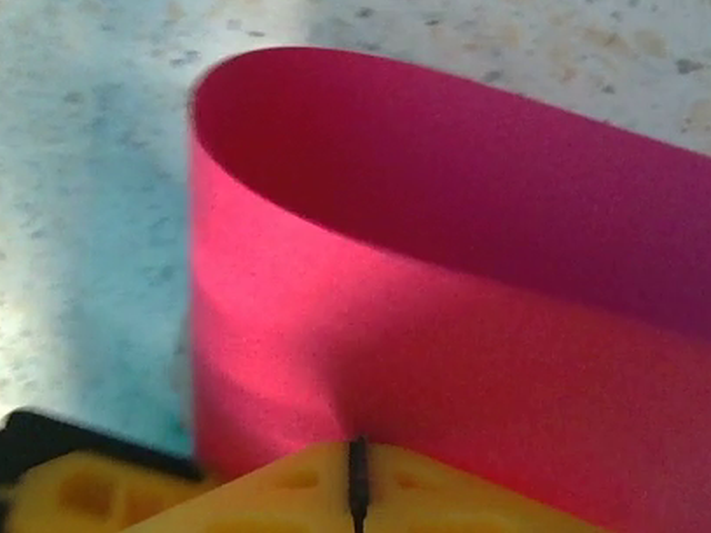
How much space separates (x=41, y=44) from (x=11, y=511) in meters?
0.101

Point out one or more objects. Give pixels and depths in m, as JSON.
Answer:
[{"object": "paper", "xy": [523, 324], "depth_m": 0.076}]

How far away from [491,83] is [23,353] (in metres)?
0.152

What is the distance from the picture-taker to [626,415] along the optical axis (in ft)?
0.242

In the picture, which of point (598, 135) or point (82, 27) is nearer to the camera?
point (598, 135)

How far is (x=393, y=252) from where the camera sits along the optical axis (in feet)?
0.266

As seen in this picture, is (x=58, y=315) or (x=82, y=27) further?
(x=58, y=315)

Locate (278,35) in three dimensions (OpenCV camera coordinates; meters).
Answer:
(-0.013, -0.039, 0.113)

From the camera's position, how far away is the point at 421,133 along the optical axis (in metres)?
0.092

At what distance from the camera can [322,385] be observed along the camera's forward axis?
91mm

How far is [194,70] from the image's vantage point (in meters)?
0.126

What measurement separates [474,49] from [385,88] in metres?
0.014

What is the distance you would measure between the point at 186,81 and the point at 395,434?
0.078 m

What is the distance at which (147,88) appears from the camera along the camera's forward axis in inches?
5.32

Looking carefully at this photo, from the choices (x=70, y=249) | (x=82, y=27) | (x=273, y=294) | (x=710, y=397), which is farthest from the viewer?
(x=70, y=249)

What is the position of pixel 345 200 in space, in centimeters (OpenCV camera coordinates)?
(-0.1, -0.9, 9.1)

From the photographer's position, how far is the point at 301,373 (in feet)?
0.302

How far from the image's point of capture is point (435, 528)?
72 mm
